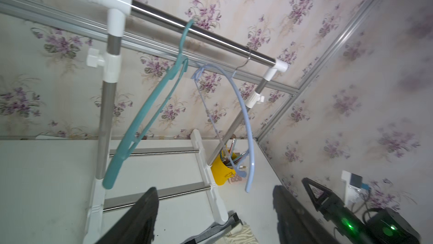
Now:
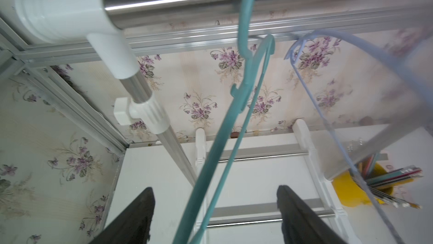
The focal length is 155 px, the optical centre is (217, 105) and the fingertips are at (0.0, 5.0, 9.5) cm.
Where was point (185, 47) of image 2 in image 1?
[124, 43]
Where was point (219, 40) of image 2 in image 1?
[151, 49]
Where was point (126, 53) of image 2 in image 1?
[123, 25]
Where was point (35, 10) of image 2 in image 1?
out of view
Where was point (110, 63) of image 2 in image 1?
[114, 26]
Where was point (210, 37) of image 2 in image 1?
[145, 44]
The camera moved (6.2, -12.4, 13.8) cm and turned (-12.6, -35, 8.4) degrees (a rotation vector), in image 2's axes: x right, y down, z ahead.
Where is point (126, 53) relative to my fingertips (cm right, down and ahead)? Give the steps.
In image 1: (123, 25)
Lens distortion: small
Corrected for the turn = (123, 25) rotated by (12.6, 35, -8.4) degrees = (211, 3)
Parallax in x = 211 - 126 = 85 px
Pixels from centre = 211 - 217 = -6 px
Depth = (focal length × move right - pixels from centre × move ahead) / parallax = (155 × 6.2 - (-6) × 13.8) / 85 = (961 - (-82.8)) / 85 = 1043.8 / 85 = 12.3 cm
Right of the camera ≈ -7.3 cm
Down from the camera ≈ -3.8 cm
From the fingertips = (right, down, depth) - fingertips = (-7.3, -3.8, 12.3) - (0.0, 5.0, 9.5) = (-7.3, -8.8, 2.8) cm
Is that point where the fingertips would close? no
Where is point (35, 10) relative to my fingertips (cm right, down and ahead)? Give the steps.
In image 1: out of view, so can't triangulate
Estimated depth ≈ 9.0 cm
Right of the camera ≈ -10.6 cm
Down from the camera ≈ -5.2 cm
From the fingertips = (right, down, depth) - fingertips = (-10.6, -5.2, 9.0) - (0.0, 5.0, 9.5) = (-10.6, -10.2, -0.5) cm
Is that point where the fingertips would close? no
